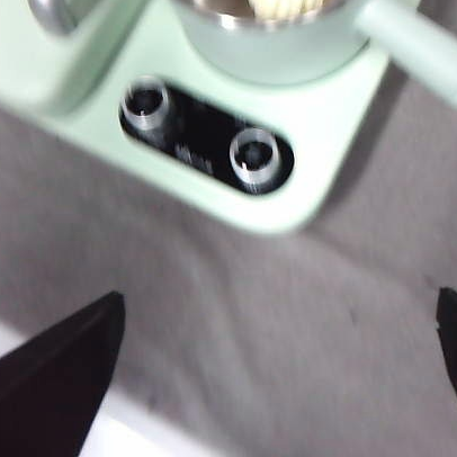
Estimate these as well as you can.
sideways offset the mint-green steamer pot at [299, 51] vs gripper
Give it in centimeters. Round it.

right by 1 centimeter

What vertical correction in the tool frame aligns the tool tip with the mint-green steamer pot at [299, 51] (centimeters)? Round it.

up by 4 centimeters

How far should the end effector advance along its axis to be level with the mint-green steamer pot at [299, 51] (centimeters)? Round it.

approximately 21 centimeters

